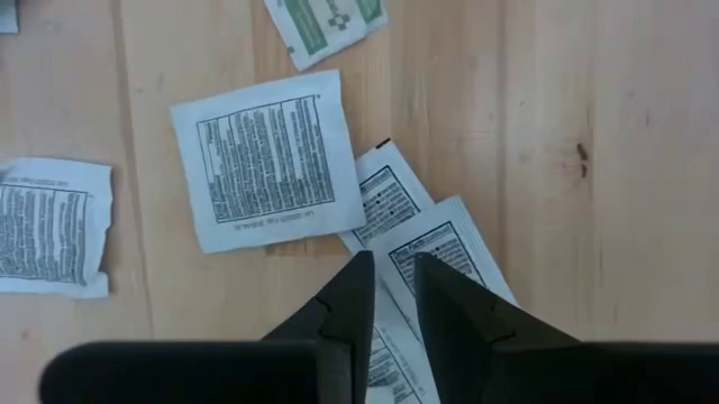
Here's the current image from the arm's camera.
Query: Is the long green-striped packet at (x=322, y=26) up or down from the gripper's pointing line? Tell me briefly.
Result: Move the gripper up.
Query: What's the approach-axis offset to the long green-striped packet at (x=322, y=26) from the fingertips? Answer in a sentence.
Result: The approach-axis offset between the TCP and the long green-striped packet at (x=322, y=26) is 2.6 cm.
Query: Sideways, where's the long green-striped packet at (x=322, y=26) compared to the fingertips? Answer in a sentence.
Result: The TCP must translate sideways to align with the long green-striped packet at (x=322, y=26), by 2.2 cm left.
